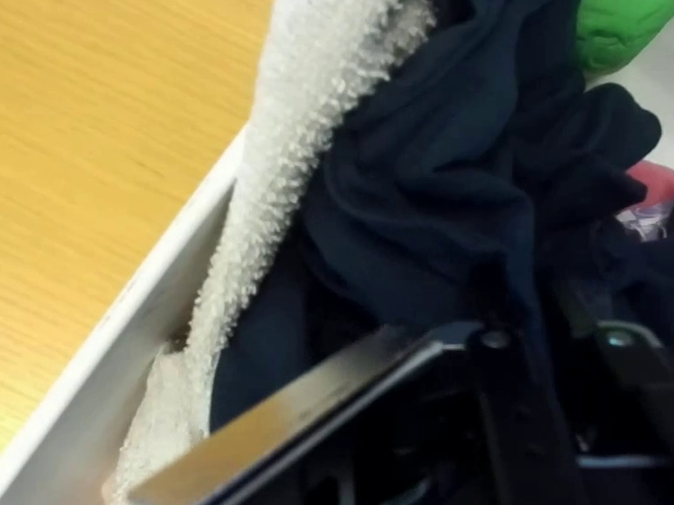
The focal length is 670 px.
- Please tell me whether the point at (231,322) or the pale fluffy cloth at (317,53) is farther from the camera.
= point at (231,322)
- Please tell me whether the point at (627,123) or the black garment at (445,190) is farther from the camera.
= point at (627,123)
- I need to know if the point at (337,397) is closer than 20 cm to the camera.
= Yes
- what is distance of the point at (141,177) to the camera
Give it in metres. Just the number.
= 0.339
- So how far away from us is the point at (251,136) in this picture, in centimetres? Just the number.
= 15.8
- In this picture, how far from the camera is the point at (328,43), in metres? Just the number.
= 0.144
